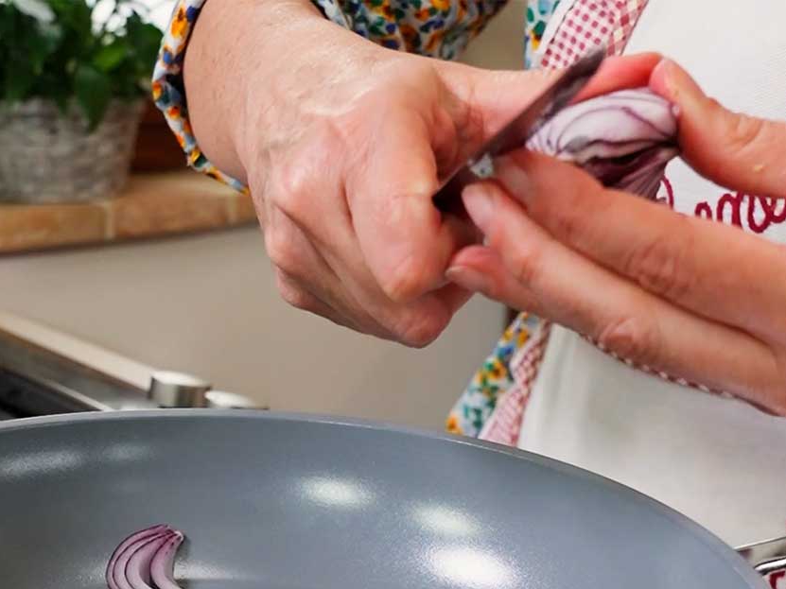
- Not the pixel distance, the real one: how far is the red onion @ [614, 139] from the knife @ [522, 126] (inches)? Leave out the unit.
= 1.7
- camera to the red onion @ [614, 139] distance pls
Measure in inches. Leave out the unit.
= 28.8
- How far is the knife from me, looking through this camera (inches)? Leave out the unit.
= 28.1
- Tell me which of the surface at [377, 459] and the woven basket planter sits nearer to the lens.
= surface at [377, 459]
